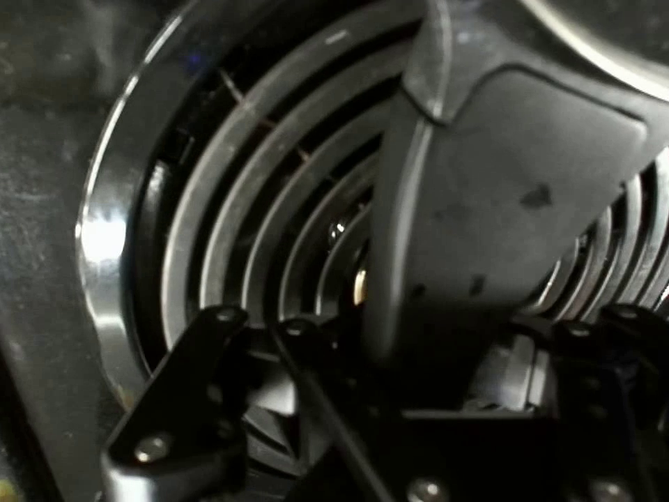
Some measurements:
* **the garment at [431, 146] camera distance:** Not in the image
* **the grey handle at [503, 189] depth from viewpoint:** 9.4 cm
